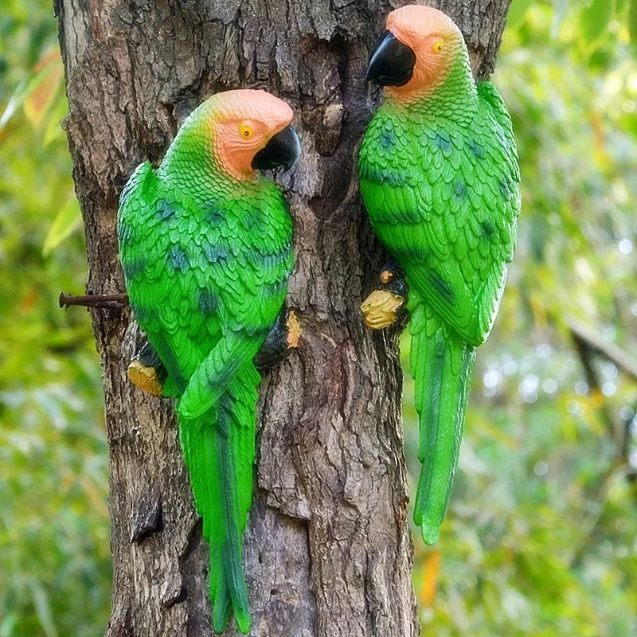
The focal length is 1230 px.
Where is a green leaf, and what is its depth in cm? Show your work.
Location: (62, 225)
Edges: (43, 255), (76, 200)
Apparent size = sqrt((76 - 43)**2 + (255 - 200)**2) = 64 px
Physical size ~ 5.4 cm
Depth = focal length * physical size / apparent size = 1230 * 5.4 / 64 = 103.8 cm
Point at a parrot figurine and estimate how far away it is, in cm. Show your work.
Location: (212, 301)
Edges: (212, 98), (216, 631)
Apparent size = sqrt((216 - 212)**2 + (631 - 98)**2) = 533 px
Physical size ~ 31.2 cm
Depth = focal length * physical size / apparent size = 1230 * 31.2 / 533 = 72.0 cm
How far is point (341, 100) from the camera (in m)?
0.771
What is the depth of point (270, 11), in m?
0.761
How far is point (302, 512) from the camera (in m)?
0.755
